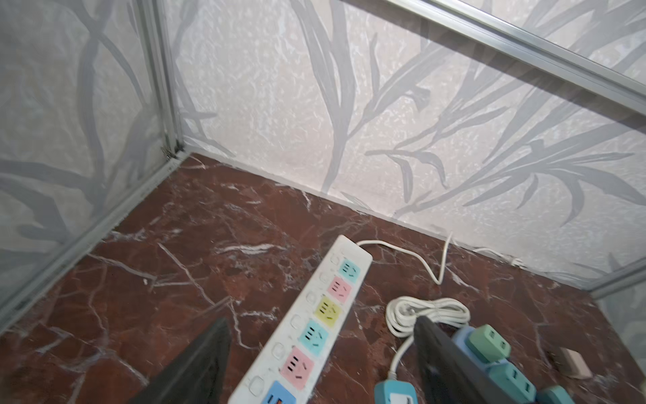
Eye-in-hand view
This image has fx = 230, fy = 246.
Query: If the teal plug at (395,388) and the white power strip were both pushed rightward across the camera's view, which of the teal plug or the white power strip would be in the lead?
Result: The teal plug
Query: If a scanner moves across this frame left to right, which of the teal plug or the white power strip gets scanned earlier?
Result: The white power strip
